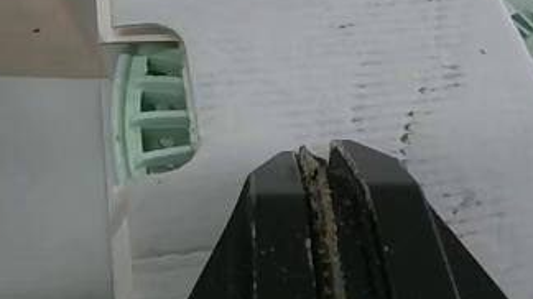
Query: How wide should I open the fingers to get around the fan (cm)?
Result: 1.4
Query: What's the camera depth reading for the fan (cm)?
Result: 11.1
